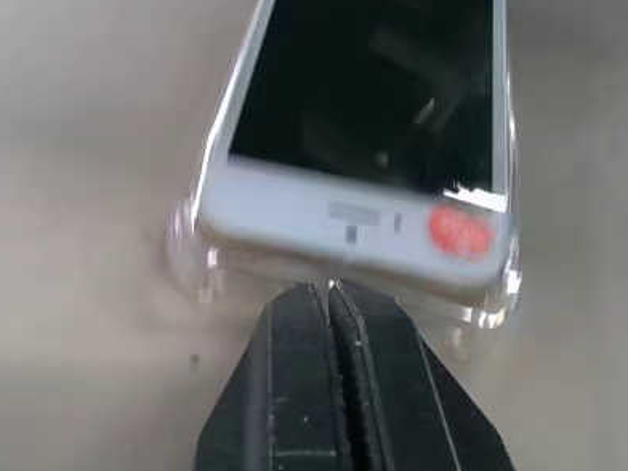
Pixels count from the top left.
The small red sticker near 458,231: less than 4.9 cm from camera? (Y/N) N
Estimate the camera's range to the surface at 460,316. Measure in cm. 10.7
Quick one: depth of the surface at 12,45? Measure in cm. 13.4
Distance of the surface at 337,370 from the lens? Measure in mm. 71
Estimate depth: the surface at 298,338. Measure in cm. 8.1
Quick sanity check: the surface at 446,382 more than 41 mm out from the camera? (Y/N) Y
